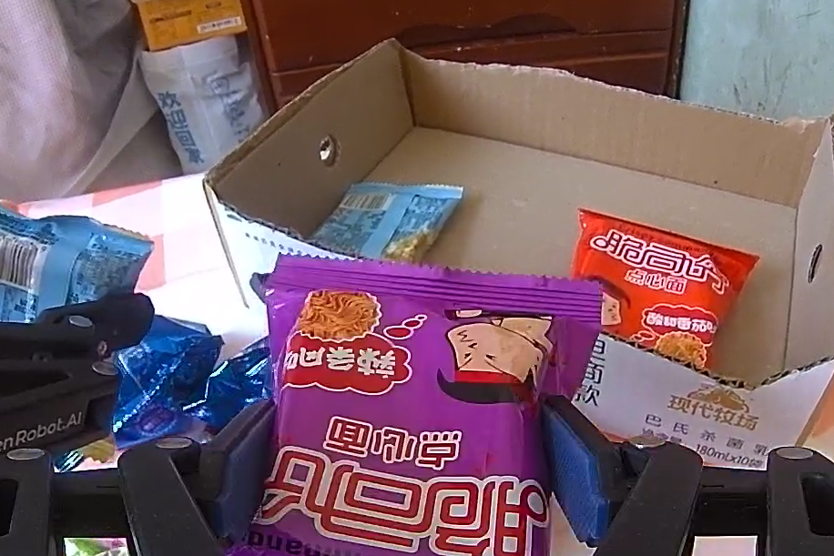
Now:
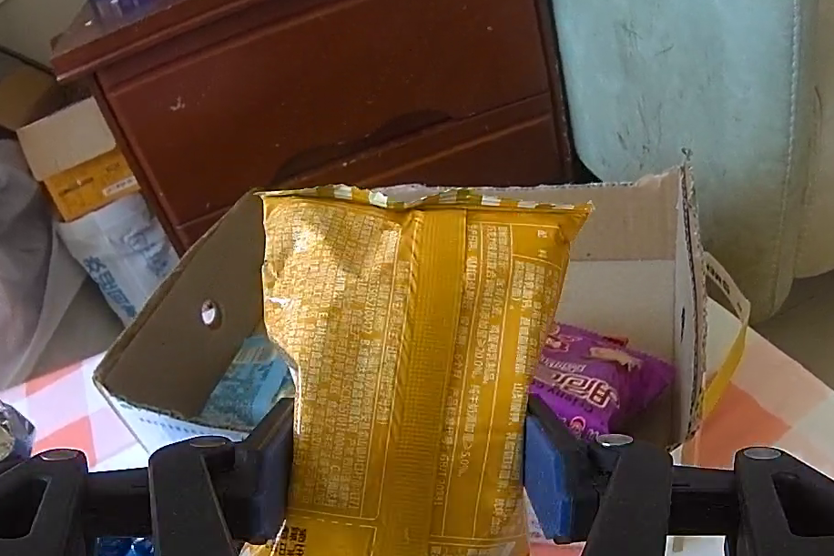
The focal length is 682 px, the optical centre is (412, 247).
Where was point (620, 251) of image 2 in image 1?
[746, 186]
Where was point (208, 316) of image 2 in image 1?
[324, 152]
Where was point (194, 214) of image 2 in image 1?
[294, 64]
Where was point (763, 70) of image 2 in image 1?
out of view
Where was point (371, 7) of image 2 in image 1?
out of view
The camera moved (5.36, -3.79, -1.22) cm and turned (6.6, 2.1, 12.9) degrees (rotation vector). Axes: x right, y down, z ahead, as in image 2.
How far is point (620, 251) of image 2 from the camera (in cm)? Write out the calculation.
Match in image 1: (746, 186)
Lens distortion: too large to triangulate
Depth ≈ 39.8 cm
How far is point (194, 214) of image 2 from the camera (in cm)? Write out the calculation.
Match in image 1: (294, 64)
Lens distortion: too large to triangulate
Depth ≈ 67.3 cm
